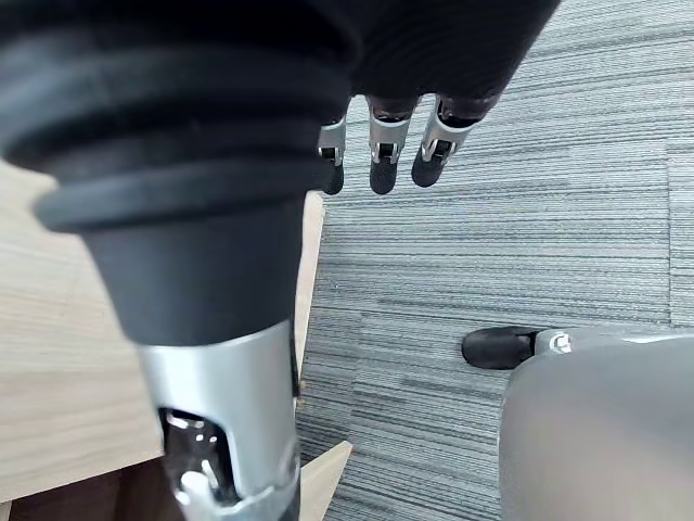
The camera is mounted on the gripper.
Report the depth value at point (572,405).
about 18.3 cm

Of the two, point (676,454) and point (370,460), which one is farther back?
point (370,460)

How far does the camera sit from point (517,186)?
about 60.5 cm

